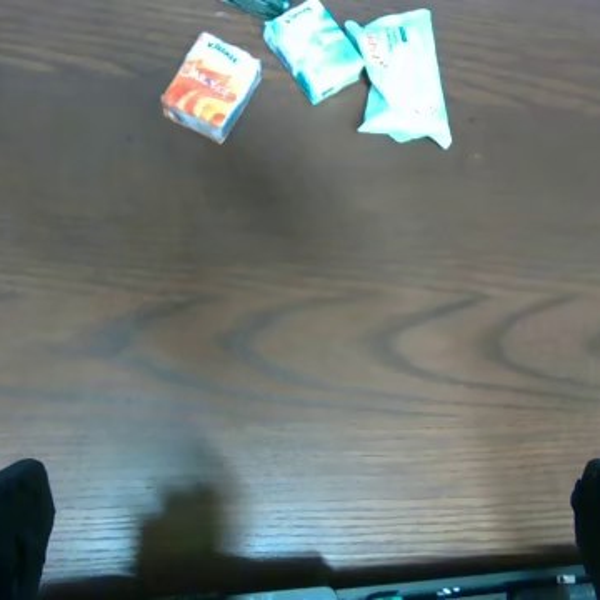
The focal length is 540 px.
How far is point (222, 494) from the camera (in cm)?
38.4
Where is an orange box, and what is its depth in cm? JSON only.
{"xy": [220, 74], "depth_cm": 42.1}
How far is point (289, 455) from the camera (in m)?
0.398
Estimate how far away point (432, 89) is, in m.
0.452
